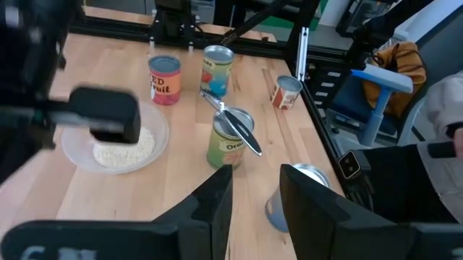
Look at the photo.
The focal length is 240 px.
How far ahead along the tool axis is the green can at (228,139) from the TCP? Answer in a sentence.

For the fingertips to be even with the green can at (228,139), the arm must advance 23.7 centimetres.

Is the green can at (228,139) leftward or rightward of the gripper? Answer in a sentence.

For alignment with the green can at (228,139), the direction of travel is left.

